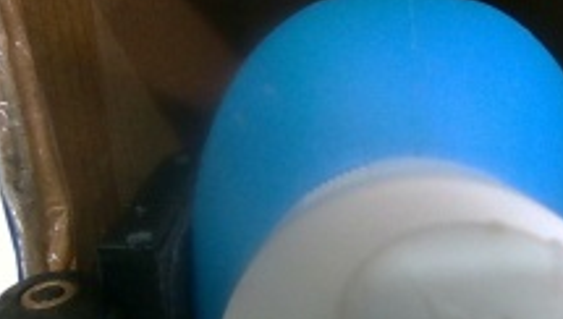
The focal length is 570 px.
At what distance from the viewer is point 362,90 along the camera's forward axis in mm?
70

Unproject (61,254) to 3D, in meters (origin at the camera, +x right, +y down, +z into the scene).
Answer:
(-0.027, 0.012, 0.073)

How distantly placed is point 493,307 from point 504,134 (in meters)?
0.024

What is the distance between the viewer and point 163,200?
86mm

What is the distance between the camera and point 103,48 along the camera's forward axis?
101mm

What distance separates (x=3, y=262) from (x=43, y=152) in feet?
0.750

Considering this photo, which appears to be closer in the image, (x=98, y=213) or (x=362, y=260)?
(x=362, y=260)

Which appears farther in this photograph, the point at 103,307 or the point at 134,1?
the point at 134,1

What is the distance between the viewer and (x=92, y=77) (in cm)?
9.6

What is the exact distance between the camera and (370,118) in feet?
0.224

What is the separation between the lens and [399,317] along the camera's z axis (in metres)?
0.055

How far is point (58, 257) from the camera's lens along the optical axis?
73 mm

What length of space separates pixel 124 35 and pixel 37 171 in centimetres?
3.9

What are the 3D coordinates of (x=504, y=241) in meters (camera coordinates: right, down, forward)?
(0.022, 0.008, 0.055)

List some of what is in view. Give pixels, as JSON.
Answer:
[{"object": "fat white cap", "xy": [404, 226]}]

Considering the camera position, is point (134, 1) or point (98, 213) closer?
point (98, 213)

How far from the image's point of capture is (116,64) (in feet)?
0.348

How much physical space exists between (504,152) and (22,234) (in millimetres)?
61
